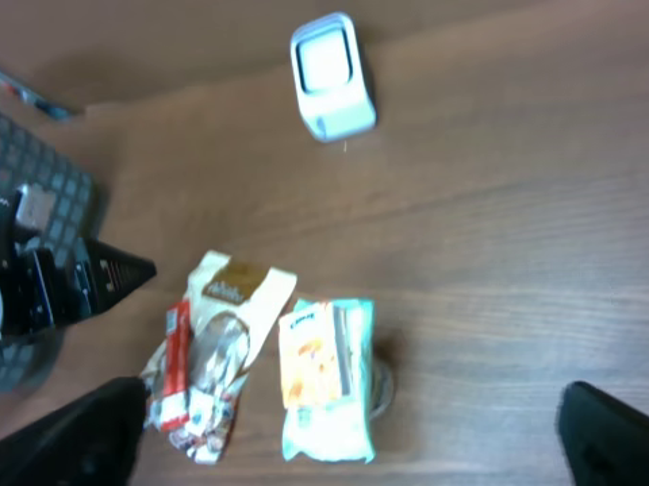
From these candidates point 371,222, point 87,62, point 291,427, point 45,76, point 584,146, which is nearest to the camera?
point 291,427

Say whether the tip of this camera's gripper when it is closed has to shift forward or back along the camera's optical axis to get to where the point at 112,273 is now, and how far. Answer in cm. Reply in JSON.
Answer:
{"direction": "forward", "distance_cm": 29.3}

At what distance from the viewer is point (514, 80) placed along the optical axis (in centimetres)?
49.7

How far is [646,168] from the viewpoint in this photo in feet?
1.301

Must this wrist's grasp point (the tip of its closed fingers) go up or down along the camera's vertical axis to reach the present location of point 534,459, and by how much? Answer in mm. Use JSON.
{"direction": "down", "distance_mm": 150}

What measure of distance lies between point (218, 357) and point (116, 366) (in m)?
0.198

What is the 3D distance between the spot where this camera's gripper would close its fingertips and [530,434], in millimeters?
347

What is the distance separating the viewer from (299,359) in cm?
35.2

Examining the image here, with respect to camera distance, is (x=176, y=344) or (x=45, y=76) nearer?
(x=176, y=344)

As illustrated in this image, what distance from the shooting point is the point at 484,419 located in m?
0.387

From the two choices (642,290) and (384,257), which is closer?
(642,290)

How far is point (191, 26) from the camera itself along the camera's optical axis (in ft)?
2.232

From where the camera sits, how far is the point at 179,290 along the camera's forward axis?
622 mm

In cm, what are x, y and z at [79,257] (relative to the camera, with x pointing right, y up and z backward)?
(-20.1, -1.2, -37.4)

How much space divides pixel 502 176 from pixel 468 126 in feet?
0.265

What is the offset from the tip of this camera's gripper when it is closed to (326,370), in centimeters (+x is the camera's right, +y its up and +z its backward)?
(-0.4, -6.4, -24.4)

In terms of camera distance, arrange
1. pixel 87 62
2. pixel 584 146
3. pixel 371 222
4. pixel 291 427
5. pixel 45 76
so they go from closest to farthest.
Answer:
pixel 291 427 < pixel 584 146 < pixel 371 222 < pixel 87 62 < pixel 45 76

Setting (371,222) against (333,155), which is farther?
(333,155)

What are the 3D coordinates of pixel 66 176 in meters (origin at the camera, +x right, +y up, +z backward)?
(-0.392, 0.102, -0.694)

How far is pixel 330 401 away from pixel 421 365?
0.134m

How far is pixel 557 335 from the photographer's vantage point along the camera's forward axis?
0.383m

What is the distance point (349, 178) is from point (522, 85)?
23.1 centimetres

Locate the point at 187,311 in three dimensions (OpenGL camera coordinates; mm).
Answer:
(-174, -87, -573)

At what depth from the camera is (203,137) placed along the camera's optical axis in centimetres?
72.3

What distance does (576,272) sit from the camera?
39.4 cm

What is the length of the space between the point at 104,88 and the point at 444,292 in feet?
2.578

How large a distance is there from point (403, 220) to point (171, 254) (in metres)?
0.353
